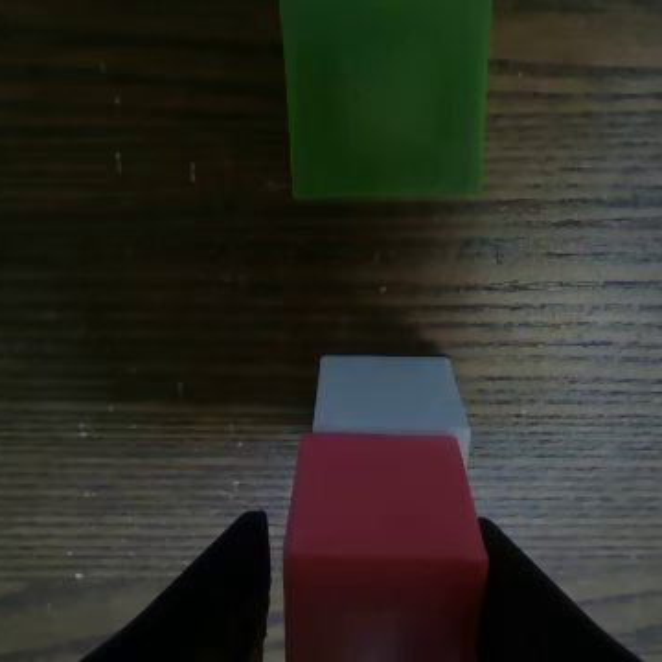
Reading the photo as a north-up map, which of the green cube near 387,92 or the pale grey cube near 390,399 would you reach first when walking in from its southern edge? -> The pale grey cube.
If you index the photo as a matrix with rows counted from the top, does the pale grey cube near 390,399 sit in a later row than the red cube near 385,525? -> No.
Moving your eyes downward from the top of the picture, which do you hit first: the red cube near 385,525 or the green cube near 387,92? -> The green cube.
